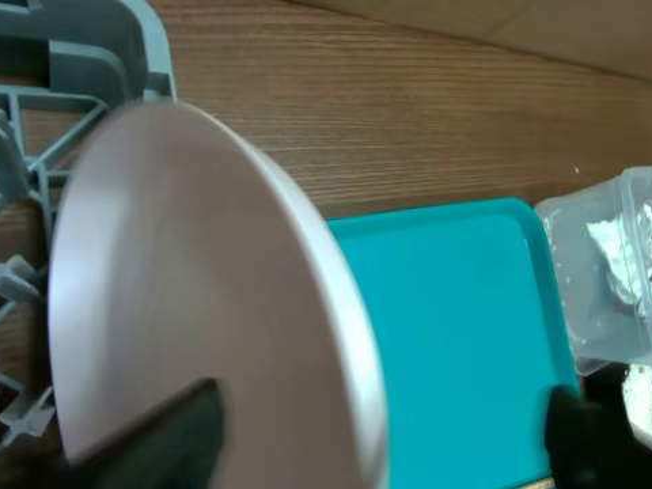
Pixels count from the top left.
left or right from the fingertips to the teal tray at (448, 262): Right.
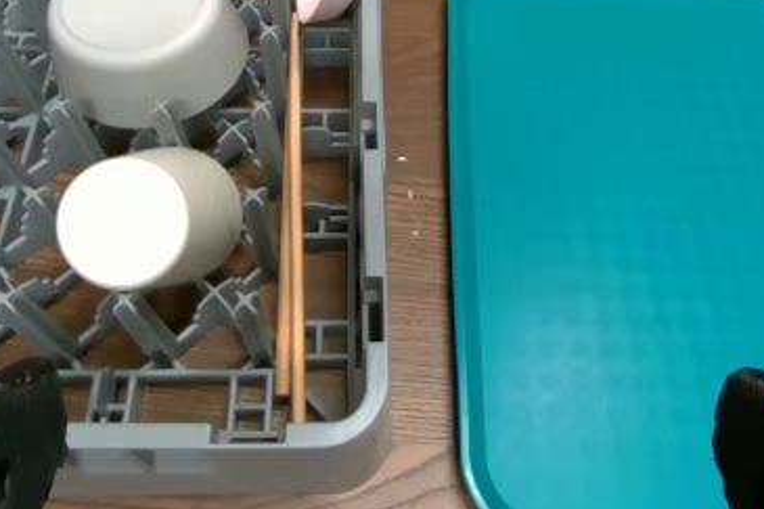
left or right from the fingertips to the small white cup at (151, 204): Left.
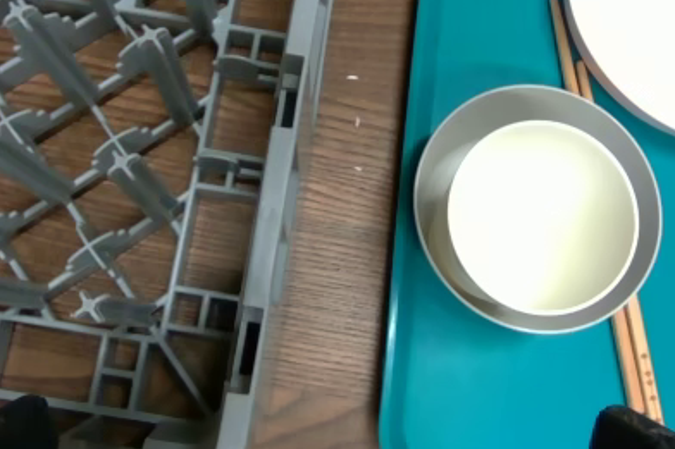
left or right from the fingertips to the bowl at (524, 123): Right.
